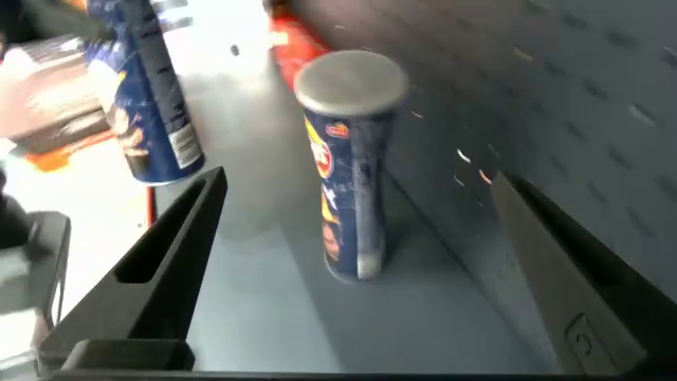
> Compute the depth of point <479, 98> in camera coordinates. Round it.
0.24 m
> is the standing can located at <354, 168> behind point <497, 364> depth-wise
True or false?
False
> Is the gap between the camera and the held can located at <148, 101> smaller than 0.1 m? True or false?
False
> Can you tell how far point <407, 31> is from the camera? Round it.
0.29 m
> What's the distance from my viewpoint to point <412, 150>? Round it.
0.37 m
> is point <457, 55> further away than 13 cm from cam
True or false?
True
